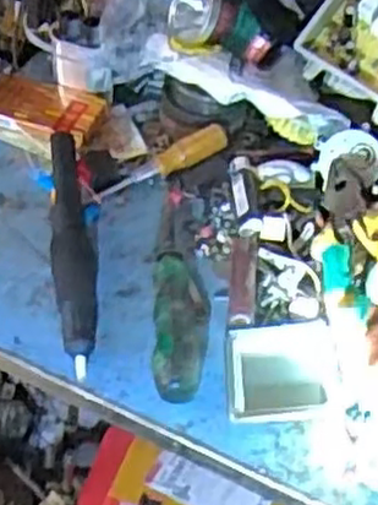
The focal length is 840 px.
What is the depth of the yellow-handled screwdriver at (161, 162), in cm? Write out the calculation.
Edges: (90, 200), (226, 132)
Actual size parallel to the image plane ≈ 12.0 cm
Size in pixels = √((226 - 90)² + (200 - 132)²) = 152 px
Depth = focal length × actual size / size in pixels = 840 × 12.0 / 152 = 66.3 cm
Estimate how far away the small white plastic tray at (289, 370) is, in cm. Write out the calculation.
Edges: (226, 371), (338, 370)
Actual size parallel to the image plane ≈ 7.3 cm
Size in pixels = √((338 - 226)² + (371 - 370)²) = 112 px
Depth = focal length × actual size / size in pixels = 840 × 7.3 / 112 = 54.8 cm
